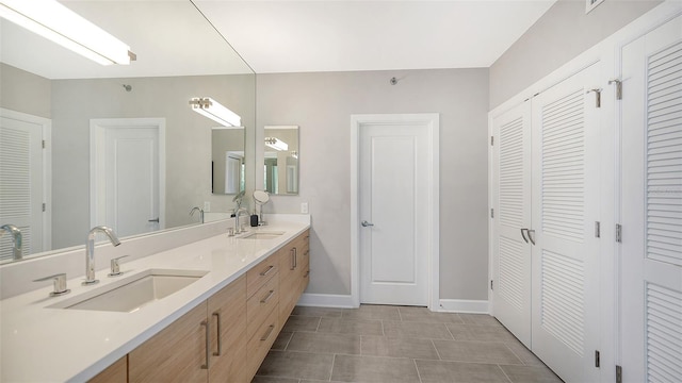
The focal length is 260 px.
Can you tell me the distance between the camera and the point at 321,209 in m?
2.82

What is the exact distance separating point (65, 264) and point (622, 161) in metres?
2.62

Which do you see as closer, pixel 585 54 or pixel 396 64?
pixel 585 54

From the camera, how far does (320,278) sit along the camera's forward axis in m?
2.81

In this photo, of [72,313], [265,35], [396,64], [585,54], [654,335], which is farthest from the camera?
[396,64]

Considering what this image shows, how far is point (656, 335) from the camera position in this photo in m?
1.16

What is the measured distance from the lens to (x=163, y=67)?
61.8 inches

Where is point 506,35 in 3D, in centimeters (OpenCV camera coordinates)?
(141, -133, 218)

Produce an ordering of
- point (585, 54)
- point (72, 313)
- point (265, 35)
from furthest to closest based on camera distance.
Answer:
point (265, 35), point (585, 54), point (72, 313)

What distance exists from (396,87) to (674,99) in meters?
2.01

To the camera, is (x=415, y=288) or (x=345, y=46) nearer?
(x=345, y=46)

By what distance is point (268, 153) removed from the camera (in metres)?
2.86

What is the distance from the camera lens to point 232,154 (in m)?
2.38

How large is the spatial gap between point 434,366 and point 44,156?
2.47m

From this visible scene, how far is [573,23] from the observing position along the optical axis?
1651mm

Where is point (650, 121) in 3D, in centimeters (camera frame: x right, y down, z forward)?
(143, -32, 118)

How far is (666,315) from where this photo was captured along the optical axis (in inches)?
44.2

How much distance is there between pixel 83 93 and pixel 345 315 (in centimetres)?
255

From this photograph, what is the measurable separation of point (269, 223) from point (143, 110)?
1633 millimetres

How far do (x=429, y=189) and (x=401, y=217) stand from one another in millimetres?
436

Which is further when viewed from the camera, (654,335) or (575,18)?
(575,18)

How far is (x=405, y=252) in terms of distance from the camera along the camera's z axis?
2.88 m

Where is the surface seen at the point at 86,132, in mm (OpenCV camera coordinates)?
(-1124, -261, 1133)
